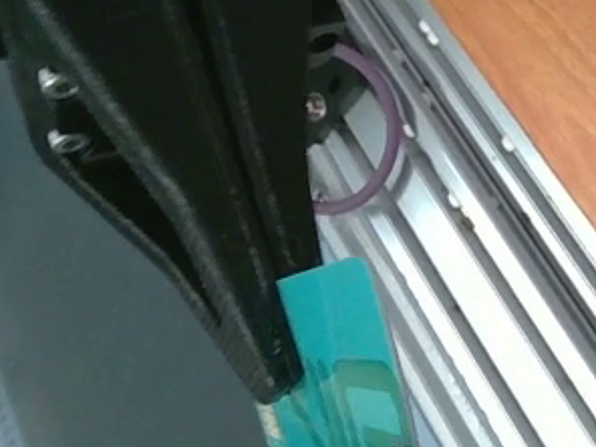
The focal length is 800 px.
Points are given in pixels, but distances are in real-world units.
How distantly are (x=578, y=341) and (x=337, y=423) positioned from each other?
23.9cm

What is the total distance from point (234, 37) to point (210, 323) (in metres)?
0.05

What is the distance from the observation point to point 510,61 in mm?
344

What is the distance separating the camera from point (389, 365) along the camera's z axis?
0.10m

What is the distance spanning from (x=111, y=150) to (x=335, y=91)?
0.26 m

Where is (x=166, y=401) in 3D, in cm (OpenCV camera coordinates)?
(-8.4, 11.6, 53.6)

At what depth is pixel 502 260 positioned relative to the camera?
0.35m

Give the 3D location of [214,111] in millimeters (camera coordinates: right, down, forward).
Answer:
(-12, -17, 125)

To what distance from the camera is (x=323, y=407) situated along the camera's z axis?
122 millimetres

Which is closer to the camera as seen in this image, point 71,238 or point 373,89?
point 373,89

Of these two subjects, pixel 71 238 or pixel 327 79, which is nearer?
pixel 327 79

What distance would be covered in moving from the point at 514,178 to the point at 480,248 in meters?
0.04

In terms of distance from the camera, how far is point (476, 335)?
1.183ft

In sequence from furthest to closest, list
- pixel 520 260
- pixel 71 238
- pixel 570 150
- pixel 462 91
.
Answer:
pixel 71 238, pixel 462 91, pixel 520 260, pixel 570 150

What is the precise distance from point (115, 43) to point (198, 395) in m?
0.41

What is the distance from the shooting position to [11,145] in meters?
0.69

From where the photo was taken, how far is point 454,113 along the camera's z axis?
373mm

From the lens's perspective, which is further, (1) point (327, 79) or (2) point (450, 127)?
(1) point (327, 79)

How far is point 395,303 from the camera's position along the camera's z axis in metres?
0.39

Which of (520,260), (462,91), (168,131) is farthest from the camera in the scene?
(462,91)

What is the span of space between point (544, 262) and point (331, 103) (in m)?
0.14

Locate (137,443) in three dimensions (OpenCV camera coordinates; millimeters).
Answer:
(-107, 150, 561)

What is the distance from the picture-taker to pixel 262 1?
0.419ft
